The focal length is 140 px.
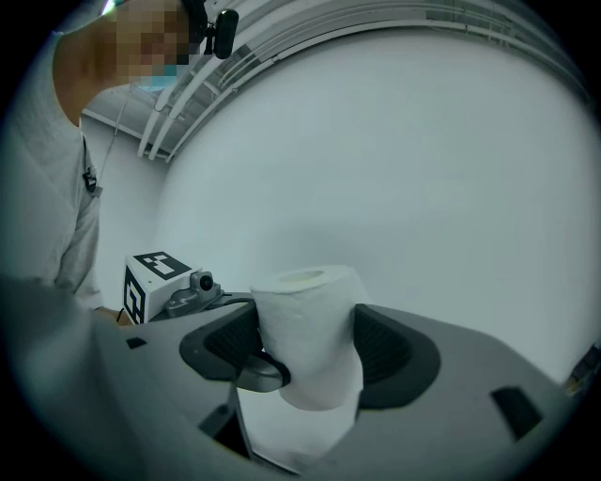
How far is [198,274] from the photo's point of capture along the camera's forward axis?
13.3 centimetres

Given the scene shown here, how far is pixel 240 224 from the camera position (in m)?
0.465

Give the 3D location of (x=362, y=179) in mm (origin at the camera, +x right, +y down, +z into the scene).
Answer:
(141, -132, 299)

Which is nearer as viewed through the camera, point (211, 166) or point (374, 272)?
point (374, 272)

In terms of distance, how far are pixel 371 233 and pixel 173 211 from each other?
1398mm

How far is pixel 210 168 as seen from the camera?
697 millimetres

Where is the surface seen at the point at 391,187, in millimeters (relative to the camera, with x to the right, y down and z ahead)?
(193, -107, 268)

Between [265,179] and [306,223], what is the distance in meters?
0.227

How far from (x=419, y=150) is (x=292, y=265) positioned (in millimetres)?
414

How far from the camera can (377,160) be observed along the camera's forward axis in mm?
288

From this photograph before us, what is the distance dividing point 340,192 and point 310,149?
17.7cm

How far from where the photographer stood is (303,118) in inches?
16.53

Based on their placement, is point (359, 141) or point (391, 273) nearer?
point (391, 273)

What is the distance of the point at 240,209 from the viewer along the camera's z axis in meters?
0.480

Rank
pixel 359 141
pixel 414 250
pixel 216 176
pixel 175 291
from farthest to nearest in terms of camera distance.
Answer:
pixel 216 176 → pixel 359 141 → pixel 414 250 → pixel 175 291

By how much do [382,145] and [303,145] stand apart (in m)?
0.230

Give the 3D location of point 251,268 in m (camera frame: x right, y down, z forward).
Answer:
(-0.153, 0.094, 0.410)

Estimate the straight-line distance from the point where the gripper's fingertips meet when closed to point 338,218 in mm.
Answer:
244

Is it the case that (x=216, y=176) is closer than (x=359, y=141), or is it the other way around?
(x=359, y=141)

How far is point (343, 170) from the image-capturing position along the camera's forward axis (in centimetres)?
32.4

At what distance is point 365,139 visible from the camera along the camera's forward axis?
0.308 m

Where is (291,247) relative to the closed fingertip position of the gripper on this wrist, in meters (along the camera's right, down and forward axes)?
(-0.019, -0.027, 0.249)

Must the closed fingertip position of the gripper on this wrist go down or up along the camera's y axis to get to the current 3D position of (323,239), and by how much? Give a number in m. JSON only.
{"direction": "up", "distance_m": 0.049}

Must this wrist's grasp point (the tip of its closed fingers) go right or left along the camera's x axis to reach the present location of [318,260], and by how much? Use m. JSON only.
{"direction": "right", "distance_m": 0.046}

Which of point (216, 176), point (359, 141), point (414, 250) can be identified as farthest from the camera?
point (216, 176)

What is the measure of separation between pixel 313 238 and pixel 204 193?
69.3 centimetres

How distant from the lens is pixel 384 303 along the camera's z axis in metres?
0.240
